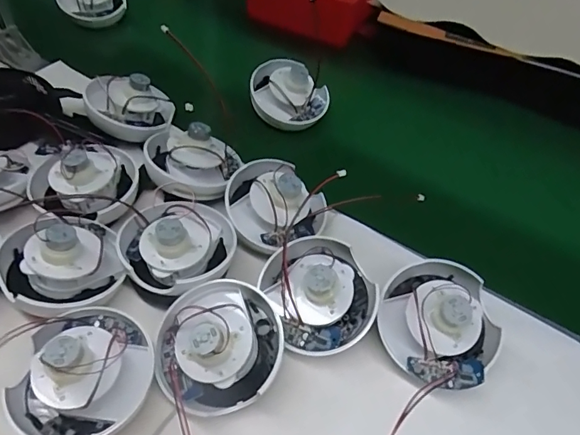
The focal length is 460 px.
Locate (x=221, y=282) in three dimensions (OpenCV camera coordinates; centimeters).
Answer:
(-6.0, 5.7, 39.8)

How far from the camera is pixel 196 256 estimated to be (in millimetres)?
412

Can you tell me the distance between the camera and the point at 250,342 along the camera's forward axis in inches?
14.19

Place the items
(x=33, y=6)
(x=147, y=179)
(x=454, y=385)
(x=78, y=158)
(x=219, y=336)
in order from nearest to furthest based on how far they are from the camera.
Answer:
(x=219, y=336), (x=454, y=385), (x=78, y=158), (x=147, y=179), (x=33, y=6)

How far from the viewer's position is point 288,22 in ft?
2.69

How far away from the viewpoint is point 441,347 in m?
0.38

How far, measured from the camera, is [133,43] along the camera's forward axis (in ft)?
2.49

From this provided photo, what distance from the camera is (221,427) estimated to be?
36.4 centimetres

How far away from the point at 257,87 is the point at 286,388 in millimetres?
388

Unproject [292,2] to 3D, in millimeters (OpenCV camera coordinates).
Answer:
(5, -365, 775)

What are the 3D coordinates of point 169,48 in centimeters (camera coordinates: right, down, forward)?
(-20.2, -28.3, 76.2)

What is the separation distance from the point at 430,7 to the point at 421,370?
74.2 cm

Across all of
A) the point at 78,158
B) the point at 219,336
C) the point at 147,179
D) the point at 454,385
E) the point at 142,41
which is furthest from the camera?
the point at 142,41

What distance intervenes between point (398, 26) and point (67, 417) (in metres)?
0.66

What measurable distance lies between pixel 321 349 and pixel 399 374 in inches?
2.74

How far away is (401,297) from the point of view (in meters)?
0.42

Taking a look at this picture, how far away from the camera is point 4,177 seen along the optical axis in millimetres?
456

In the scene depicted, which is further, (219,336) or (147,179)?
(147,179)

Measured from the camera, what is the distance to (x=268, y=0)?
755mm

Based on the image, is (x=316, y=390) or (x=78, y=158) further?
(x=78, y=158)

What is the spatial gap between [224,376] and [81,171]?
243mm

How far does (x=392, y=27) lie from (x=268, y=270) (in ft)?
1.56

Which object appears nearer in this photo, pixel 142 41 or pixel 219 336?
pixel 219 336
